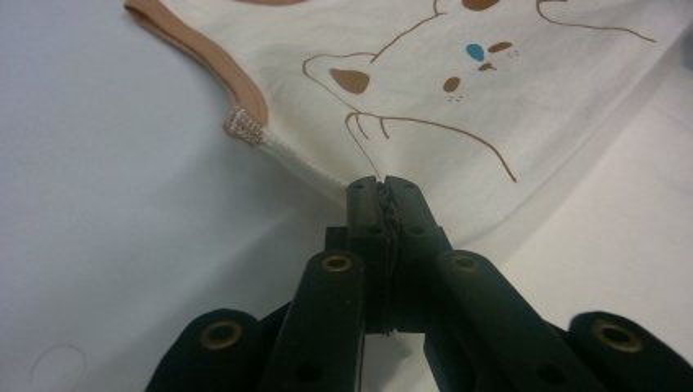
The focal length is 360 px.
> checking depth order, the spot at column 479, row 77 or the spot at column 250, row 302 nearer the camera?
The spot at column 250, row 302 is closer.
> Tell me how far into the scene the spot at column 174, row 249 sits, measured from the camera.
I'd estimate 14.2 cm.
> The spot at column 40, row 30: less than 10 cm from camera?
nope
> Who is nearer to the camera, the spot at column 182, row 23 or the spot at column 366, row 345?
The spot at column 366, row 345 is closer.
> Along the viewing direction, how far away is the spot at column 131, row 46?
I'd say 18.6 cm.
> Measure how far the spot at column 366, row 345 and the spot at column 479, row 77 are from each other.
Looks like 14.4 cm.
